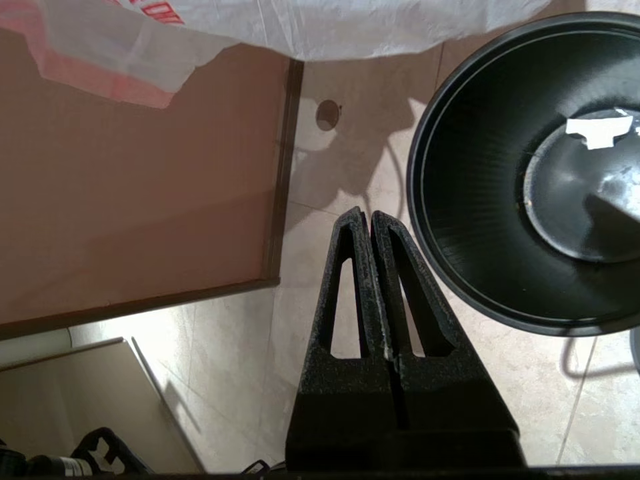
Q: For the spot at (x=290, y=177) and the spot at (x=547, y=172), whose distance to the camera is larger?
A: The spot at (x=290, y=177)
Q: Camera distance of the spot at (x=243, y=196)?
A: 84.8 cm
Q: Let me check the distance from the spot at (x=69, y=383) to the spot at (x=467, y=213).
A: 131.5 cm
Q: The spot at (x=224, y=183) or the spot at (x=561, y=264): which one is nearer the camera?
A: The spot at (x=561, y=264)
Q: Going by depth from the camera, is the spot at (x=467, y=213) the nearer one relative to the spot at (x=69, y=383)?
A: Yep
